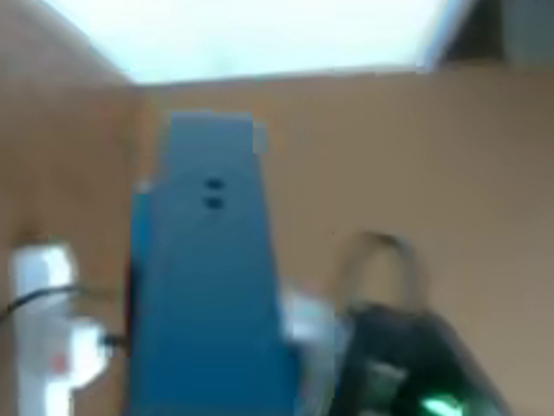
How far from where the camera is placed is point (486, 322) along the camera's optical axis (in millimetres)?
1028

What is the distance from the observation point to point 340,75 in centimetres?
105.6

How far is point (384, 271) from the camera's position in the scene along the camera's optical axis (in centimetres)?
103.9

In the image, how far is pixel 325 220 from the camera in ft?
3.455

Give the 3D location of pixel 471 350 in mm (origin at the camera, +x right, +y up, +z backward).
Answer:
(232, -175, -1028)

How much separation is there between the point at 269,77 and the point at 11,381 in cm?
57.5

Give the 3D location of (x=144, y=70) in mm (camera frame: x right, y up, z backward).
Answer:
(-163, 165, -1013)

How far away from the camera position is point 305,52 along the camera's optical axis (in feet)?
3.153

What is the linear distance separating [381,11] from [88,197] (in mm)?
342

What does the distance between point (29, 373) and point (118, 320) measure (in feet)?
1.108

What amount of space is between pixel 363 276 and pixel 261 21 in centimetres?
35.9

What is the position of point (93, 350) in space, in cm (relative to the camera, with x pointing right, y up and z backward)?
(-14.3, -11.1, -62.8)

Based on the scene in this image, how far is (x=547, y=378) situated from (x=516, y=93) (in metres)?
0.341

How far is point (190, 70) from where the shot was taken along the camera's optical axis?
3.351 feet

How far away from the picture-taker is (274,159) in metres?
1.063

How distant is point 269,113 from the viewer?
106.5cm

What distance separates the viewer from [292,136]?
3.483ft
